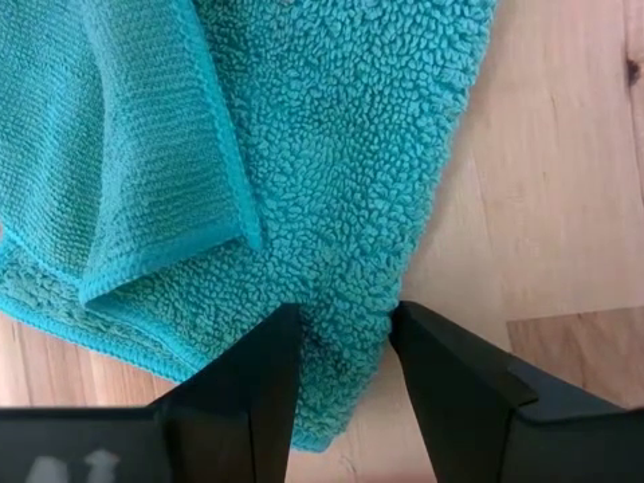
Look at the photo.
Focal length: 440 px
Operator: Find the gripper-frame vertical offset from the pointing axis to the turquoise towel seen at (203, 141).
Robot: 0.043m up.
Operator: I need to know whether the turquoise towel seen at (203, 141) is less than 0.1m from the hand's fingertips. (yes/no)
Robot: Yes.
